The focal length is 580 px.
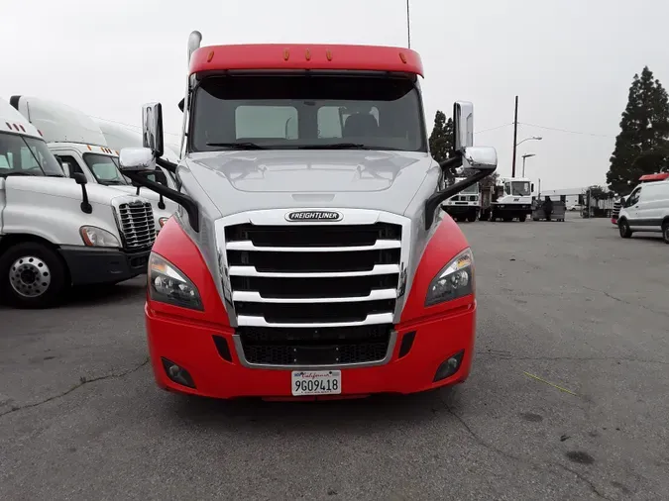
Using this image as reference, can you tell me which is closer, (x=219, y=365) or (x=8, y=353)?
(x=219, y=365)

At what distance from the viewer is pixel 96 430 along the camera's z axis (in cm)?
368

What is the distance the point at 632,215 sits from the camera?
67.0ft

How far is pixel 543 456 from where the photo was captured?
10.7 ft

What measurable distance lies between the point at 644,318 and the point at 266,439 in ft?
18.5

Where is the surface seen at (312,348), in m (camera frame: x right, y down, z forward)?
(-0.13, 0.57, 3.41)

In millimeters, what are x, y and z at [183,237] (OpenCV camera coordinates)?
(-962, -85, 3727)

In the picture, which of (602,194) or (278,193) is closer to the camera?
(278,193)

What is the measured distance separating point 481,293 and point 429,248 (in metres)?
5.63

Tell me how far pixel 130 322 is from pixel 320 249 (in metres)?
4.34

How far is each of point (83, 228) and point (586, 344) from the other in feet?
20.8

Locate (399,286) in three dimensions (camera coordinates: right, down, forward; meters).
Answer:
(0.38, 0.21, 3.42)

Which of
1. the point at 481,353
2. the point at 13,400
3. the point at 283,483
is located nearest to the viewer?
the point at 283,483

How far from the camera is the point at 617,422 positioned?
377 centimetres

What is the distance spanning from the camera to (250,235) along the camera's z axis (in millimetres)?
3387

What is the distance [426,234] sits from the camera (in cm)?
369

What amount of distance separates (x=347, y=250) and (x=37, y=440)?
86.9 inches

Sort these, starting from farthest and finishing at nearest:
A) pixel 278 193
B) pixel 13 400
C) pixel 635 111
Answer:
pixel 635 111
pixel 13 400
pixel 278 193

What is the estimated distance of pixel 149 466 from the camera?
3178 millimetres

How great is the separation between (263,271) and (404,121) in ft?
7.12

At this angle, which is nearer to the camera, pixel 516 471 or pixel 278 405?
pixel 516 471

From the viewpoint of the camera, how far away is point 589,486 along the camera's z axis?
2947 millimetres

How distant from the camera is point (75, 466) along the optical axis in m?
3.18
